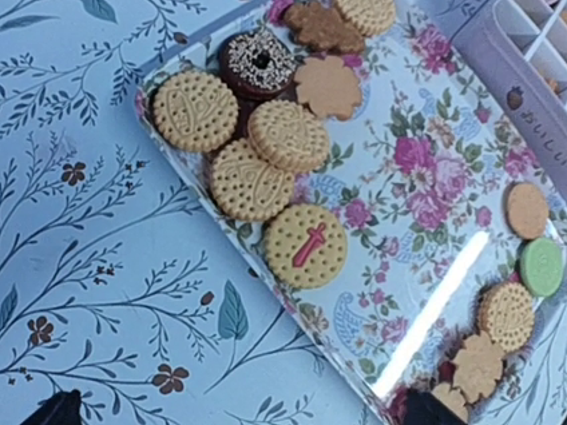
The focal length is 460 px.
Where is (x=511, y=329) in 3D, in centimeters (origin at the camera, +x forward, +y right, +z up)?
(27.8, 15.5, -8.0)

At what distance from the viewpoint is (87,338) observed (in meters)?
0.22

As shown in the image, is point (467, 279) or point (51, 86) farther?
point (467, 279)

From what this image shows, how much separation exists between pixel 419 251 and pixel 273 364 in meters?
0.11

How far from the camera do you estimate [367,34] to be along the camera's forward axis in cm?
29.6

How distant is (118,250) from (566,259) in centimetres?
32.5

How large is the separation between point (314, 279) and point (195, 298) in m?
0.07

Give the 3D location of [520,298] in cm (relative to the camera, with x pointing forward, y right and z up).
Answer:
(28.5, 16.5, -6.1)

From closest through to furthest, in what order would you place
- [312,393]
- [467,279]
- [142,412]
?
[142,412]
[312,393]
[467,279]

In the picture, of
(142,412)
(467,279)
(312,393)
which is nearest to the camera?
(142,412)

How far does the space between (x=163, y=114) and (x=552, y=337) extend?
1.056 feet

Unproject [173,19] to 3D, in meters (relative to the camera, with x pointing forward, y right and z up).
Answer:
(0.268, -0.069, 0.124)

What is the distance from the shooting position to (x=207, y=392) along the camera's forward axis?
236mm

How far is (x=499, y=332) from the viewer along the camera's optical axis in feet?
0.90

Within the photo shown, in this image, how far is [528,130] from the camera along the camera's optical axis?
309 mm

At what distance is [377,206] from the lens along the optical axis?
0.28 m

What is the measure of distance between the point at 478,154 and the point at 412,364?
0.15 meters

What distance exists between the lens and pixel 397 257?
0.28 meters

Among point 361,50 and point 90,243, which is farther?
point 361,50

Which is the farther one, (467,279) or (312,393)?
(467,279)

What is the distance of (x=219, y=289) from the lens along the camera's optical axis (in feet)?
0.81

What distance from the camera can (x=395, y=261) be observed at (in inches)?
10.82

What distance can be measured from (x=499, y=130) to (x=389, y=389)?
0.20m
